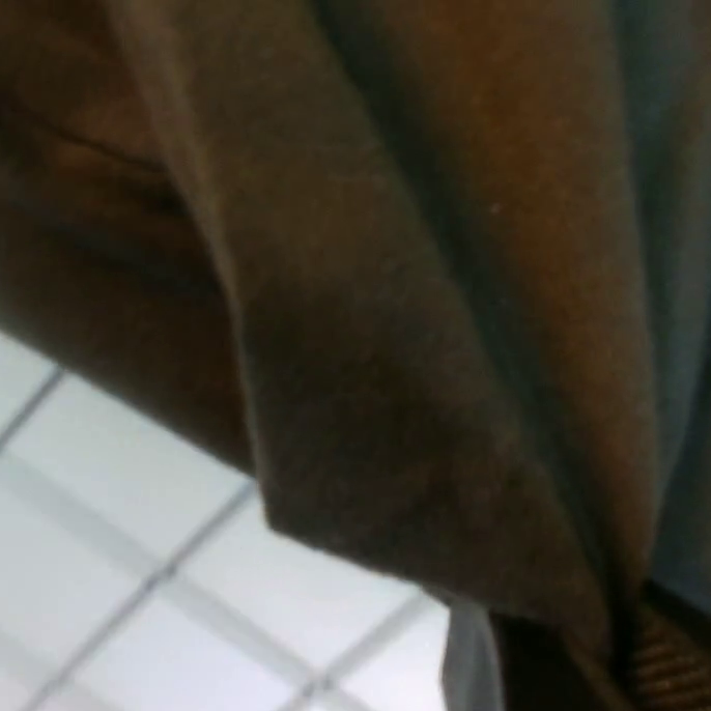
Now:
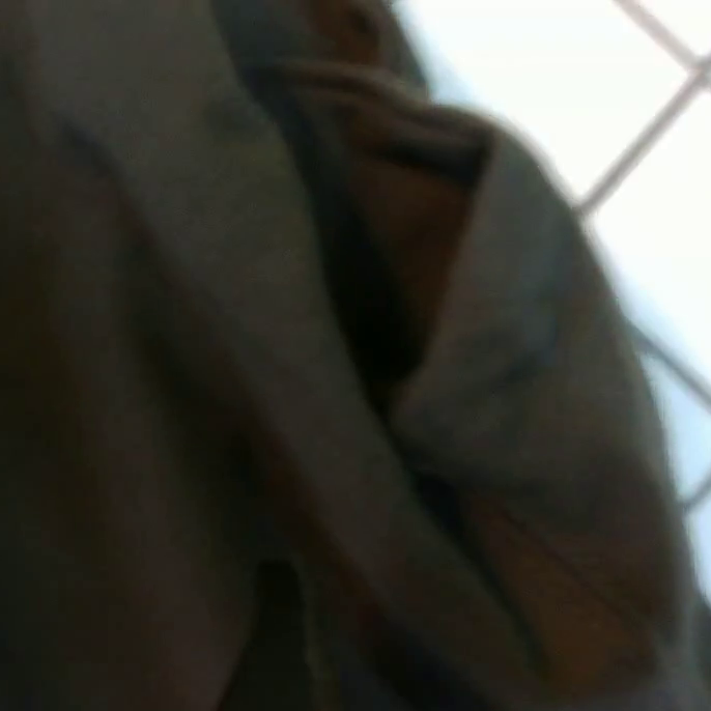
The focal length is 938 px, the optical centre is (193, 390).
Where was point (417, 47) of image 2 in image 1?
out of view
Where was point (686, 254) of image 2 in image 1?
out of view
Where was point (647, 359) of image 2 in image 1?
out of view
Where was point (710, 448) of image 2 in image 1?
out of view
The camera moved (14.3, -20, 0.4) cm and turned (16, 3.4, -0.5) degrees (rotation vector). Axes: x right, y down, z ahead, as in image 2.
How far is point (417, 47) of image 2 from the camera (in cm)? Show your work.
Match in image 1: out of view, so can't triangulate
Depth ≈ 15.1 cm
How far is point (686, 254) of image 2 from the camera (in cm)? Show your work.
Match in image 1: out of view, so can't triangulate
Depth ≈ 15.5 cm
